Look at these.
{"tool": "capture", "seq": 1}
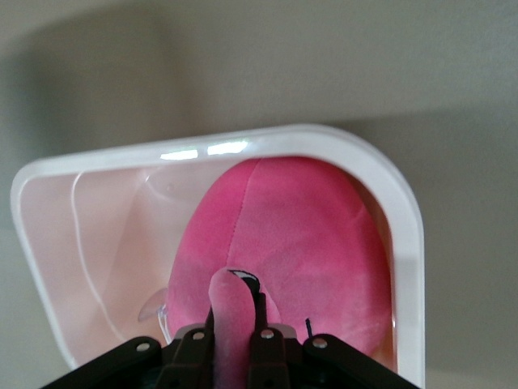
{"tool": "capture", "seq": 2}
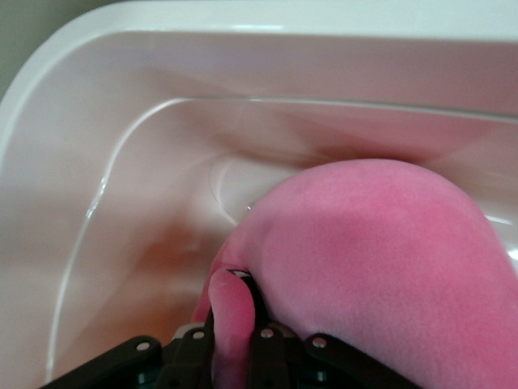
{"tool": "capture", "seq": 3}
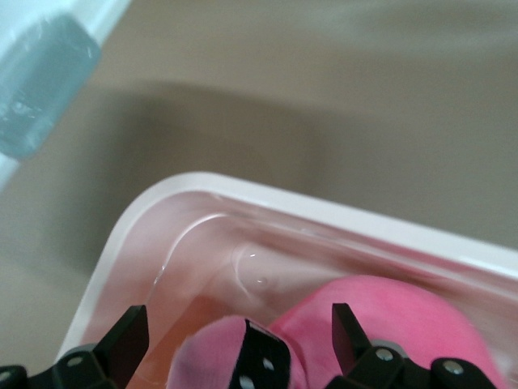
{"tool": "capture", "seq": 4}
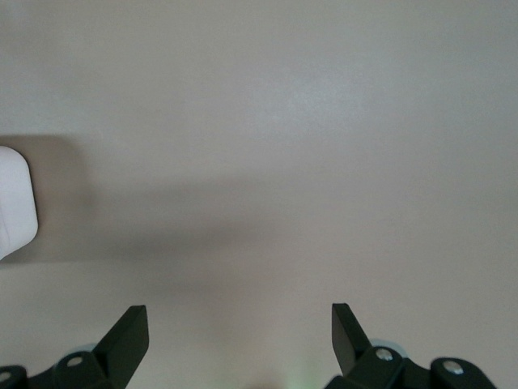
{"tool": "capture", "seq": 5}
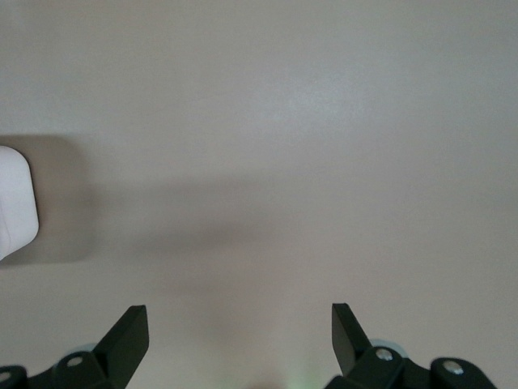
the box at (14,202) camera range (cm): 53.8
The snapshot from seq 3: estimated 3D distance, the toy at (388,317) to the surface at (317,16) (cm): 33.7
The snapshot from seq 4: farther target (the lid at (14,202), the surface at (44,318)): surface at (44,318)
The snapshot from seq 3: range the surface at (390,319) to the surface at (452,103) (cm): 21.9
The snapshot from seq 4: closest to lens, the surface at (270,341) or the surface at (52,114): surface at (52,114)
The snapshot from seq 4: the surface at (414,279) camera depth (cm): 63.5
